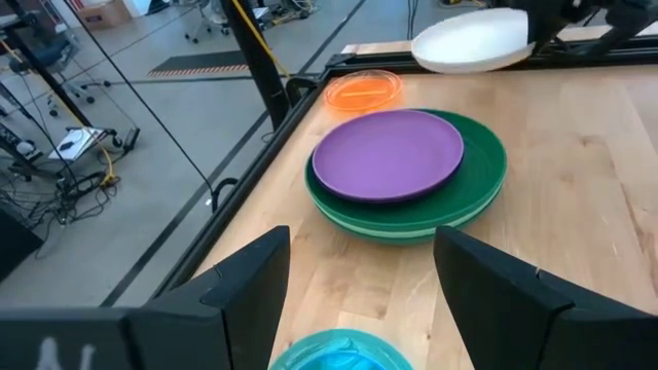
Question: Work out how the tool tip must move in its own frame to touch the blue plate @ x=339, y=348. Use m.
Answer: Left by 0.003 metres / down by 0.193 metres / forward by 0.145 metres

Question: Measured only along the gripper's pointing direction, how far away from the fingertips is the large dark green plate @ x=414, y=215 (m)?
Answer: About 0.233 metres

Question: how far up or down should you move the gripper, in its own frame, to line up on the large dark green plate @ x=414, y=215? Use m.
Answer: Down by 0.095 metres

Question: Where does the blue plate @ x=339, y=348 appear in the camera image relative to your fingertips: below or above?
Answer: Below

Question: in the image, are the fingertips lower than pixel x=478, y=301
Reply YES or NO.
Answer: NO

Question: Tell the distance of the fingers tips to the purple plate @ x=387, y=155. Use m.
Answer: About 0.347 metres

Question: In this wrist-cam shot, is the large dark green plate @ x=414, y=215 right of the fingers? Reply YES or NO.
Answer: YES

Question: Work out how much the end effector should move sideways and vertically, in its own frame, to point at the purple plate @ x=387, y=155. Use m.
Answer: Right by 0.063 metres / down by 0.055 metres

